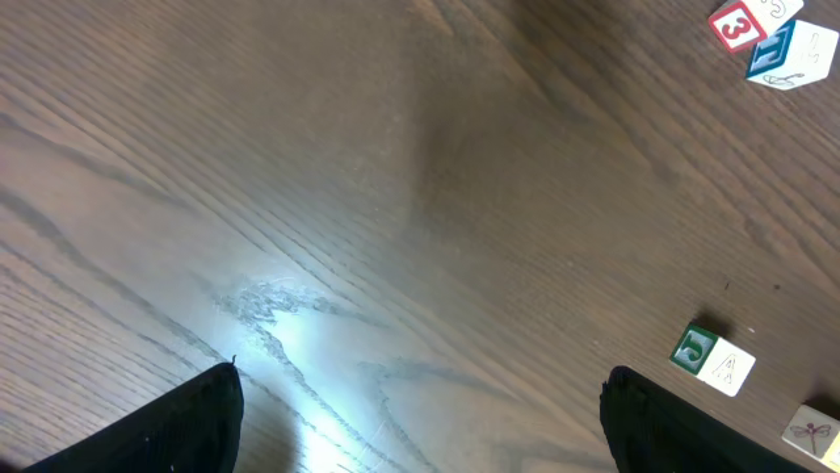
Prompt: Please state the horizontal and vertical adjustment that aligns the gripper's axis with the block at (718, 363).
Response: It's 0.189 m to the right and 0.119 m down.

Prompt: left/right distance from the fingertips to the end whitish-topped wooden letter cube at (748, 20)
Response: It comes to 0.201 m to the right.

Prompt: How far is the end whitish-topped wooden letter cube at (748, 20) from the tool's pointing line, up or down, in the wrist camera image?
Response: You need 0.078 m up.

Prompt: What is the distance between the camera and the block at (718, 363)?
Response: That's 0.269 m.

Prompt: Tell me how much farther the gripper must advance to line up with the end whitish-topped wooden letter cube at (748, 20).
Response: I'd say 0.224 m.

